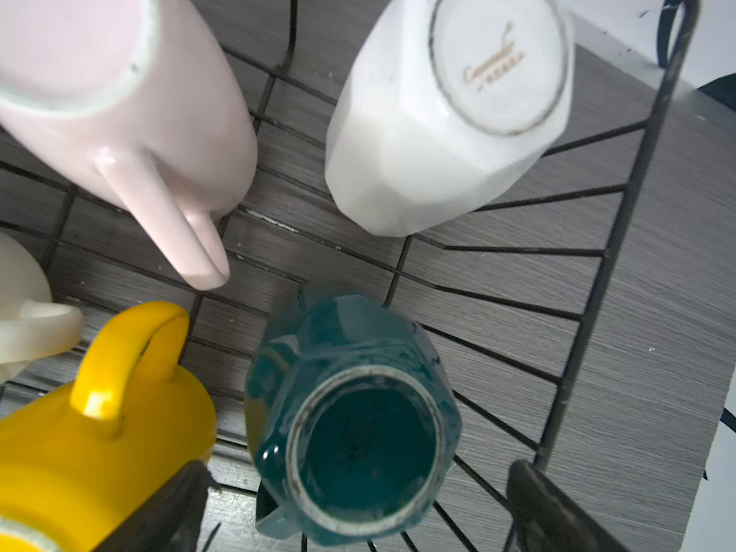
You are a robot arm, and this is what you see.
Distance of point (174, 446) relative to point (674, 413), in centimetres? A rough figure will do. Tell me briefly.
The 3D distance between point (674, 413) and point (174, 446) comes to 39 cm.
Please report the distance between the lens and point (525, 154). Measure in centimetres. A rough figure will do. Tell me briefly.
Point (525, 154) appears at a camera distance of 11 cm.
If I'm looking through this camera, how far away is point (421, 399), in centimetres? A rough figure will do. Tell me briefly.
The z-distance from the camera to point (421, 399) is 10 cm.
